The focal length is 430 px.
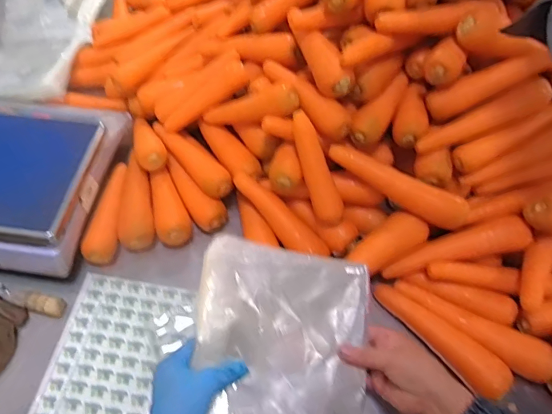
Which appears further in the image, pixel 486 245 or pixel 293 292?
pixel 486 245

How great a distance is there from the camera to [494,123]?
635 millimetres

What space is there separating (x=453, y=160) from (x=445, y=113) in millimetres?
68

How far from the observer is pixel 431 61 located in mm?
588

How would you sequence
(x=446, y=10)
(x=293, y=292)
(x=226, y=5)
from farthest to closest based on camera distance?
(x=226, y=5) → (x=446, y=10) → (x=293, y=292)

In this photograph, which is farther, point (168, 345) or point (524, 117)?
point (524, 117)

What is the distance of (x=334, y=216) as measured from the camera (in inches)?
24.31

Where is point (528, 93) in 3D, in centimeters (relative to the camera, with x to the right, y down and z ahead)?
(34.6, -15.7, 62.5)

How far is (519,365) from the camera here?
1.828ft

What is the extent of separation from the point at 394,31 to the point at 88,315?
1.869 ft

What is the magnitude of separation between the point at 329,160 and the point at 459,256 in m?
0.223

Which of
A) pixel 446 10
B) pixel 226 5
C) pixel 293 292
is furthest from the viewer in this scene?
pixel 226 5

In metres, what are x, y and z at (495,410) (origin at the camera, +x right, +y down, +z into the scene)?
(0.215, 0.200, 0.444)

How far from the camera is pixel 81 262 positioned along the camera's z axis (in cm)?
61.2

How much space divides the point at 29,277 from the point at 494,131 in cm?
69.8

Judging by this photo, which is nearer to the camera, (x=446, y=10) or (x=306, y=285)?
(x=306, y=285)

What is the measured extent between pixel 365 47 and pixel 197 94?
26.8 cm

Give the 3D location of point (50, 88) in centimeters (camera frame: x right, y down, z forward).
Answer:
(-39.5, -20.7, 72.4)

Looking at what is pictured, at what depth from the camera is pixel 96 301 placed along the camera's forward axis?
591 mm

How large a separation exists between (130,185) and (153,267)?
0.444 feet

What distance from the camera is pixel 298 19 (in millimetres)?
614

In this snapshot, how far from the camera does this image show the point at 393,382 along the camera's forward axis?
481 mm

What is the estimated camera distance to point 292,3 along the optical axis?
2.290 feet
